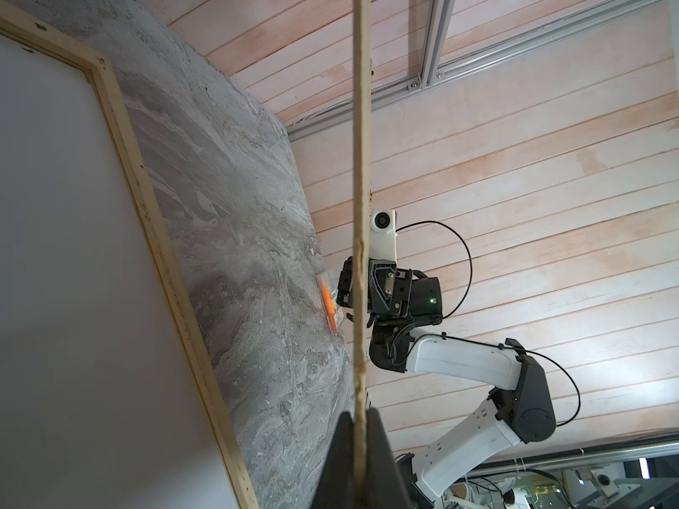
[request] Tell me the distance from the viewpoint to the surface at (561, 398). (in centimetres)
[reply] 74.4 cm.
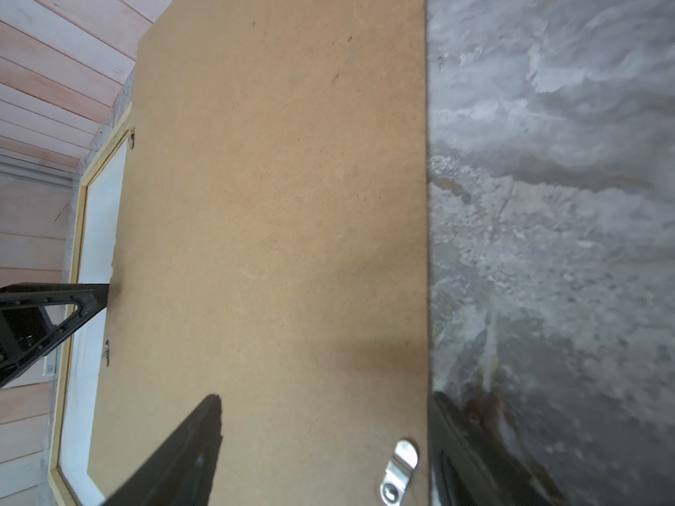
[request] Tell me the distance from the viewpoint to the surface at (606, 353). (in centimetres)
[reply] 7.6 cm.
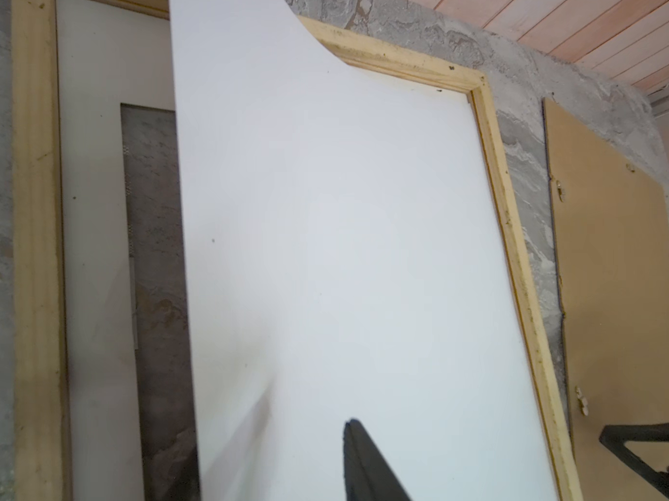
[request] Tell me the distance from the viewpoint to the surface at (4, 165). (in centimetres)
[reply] 12.1 cm.
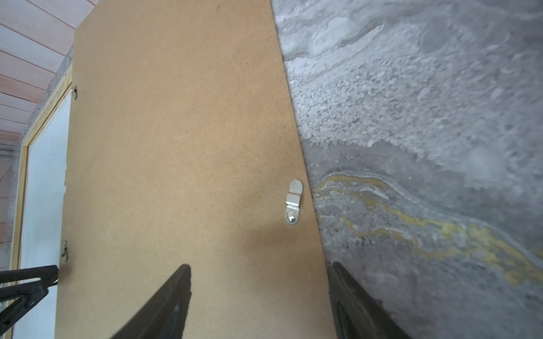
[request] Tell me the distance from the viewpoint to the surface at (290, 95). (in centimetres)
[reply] 12.0 cm.
